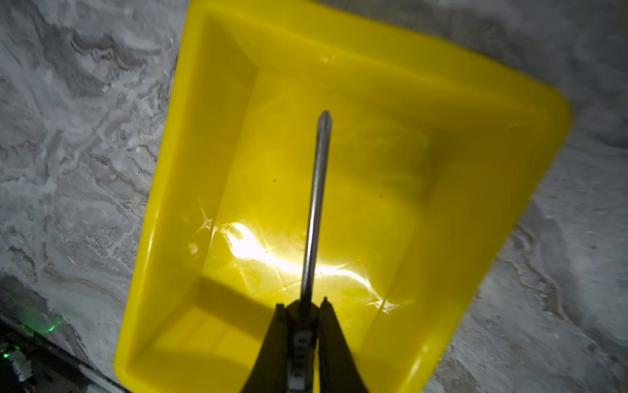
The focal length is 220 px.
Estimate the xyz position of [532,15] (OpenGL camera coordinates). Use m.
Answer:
(0.154, 0.114, -0.149)

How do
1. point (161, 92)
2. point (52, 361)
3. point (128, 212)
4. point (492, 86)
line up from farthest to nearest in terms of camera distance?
point (52, 361)
point (128, 212)
point (161, 92)
point (492, 86)

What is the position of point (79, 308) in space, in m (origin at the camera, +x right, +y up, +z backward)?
(-0.265, -0.123, -0.255)

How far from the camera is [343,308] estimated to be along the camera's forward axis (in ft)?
0.640

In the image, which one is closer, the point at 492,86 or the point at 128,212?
the point at 492,86

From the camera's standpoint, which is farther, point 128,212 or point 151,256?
point 128,212

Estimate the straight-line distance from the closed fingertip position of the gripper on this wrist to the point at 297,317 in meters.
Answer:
0.012

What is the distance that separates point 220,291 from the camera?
0.207 meters

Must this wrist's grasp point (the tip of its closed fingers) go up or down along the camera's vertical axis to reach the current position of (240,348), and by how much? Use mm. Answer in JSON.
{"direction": "down", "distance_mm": 74}

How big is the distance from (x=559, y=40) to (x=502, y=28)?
0.036m

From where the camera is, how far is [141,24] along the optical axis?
203mm

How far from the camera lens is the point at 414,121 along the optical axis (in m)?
0.166

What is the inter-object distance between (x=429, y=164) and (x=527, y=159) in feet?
0.246

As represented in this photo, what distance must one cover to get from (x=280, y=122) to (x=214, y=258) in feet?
0.429

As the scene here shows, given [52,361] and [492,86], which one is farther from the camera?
[52,361]

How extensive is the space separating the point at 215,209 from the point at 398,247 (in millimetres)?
161

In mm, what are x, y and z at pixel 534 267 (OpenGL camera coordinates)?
(170, -50, -164)

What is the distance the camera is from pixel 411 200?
7.02 inches

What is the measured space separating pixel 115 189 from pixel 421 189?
295 mm

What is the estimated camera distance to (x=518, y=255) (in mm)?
165

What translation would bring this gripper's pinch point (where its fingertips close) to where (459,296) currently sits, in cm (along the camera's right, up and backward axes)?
(8.0, 0.0, -2.1)

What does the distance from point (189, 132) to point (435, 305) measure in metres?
0.173

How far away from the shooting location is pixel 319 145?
0.292 ft

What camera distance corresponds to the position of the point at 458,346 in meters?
0.180

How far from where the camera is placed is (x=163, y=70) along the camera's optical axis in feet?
0.670

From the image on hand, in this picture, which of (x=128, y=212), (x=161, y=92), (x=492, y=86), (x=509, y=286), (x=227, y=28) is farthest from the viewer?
(x=128, y=212)

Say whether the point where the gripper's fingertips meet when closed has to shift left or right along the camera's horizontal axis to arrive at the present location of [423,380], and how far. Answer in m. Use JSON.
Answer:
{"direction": "right", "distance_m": 0.065}
